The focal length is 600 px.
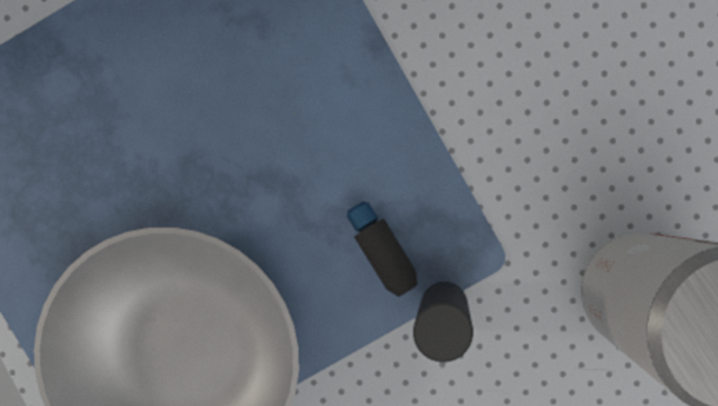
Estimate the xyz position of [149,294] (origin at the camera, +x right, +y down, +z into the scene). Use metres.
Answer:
(-0.117, 0.053, 0.361)

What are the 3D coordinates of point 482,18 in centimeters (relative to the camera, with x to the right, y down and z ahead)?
(7.0, -10.3, 33.9)

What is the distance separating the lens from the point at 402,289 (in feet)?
1.07

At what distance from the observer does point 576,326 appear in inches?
12.95

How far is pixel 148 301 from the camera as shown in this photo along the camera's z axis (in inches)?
14.20

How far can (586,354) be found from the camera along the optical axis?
0.33 meters

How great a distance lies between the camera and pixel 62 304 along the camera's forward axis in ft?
1.13

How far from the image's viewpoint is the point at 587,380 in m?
0.33

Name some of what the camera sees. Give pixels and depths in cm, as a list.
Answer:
- can [707, 319]: 20.5 cm
- plug [383, 250]: 32.5 cm
- bowl [166, 358]: 35.9 cm
- cylinder [443, 323]: 26.1 cm

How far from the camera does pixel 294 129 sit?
353 millimetres

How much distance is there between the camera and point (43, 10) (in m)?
0.38
